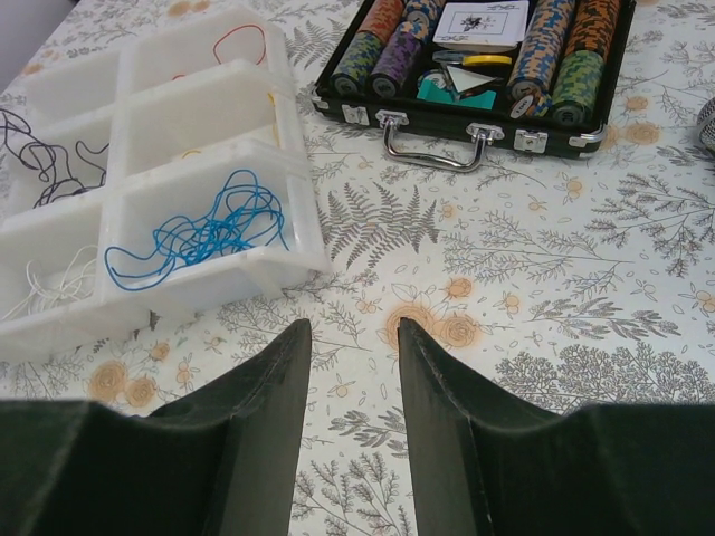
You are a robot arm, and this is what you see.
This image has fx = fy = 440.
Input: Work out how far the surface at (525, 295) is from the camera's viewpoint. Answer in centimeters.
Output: 36.5 centimeters
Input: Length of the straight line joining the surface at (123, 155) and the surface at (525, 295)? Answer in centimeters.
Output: 40.3 centimeters
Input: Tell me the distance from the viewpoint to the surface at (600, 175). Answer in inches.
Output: 15.8 inches
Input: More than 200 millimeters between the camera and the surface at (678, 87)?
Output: yep
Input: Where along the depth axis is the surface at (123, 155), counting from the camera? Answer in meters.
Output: 0.433 meters
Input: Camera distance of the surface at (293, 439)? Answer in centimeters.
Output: 10.9 centimeters
